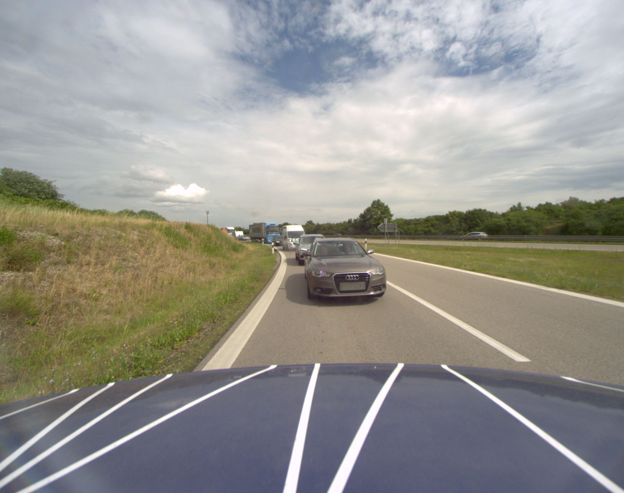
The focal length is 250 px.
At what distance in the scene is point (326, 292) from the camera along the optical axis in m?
5.12

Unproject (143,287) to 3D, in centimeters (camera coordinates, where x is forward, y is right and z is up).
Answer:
(813, -541, -132)

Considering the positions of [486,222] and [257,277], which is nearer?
[257,277]

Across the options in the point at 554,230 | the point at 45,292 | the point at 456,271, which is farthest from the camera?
the point at 554,230

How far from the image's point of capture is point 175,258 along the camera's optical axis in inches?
474

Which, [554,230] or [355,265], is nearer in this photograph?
[355,265]

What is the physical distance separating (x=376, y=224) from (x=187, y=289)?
73931mm

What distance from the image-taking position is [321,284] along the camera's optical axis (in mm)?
5300

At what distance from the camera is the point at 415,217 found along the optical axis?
69.6m

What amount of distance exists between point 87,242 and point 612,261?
89.7 feet

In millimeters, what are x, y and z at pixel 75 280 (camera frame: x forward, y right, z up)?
(6746, -6263, -886)

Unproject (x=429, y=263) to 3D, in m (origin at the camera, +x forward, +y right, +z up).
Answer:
(12.48, 6.04, -0.86)

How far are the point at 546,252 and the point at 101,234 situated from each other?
28704mm

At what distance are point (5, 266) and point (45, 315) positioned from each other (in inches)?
66.0

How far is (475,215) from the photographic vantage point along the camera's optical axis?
53.9 m

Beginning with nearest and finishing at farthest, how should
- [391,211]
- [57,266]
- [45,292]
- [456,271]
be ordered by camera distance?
[45,292], [57,266], [456,271], [391,211]

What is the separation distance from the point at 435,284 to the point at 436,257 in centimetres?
1182

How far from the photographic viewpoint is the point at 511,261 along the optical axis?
15190mm

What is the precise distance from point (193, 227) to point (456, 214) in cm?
6034

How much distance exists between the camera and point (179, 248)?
1341 centimetres

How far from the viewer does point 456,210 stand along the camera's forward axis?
60202mm

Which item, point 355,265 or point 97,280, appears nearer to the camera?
point 355,265

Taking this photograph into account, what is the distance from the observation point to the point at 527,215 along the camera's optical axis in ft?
152
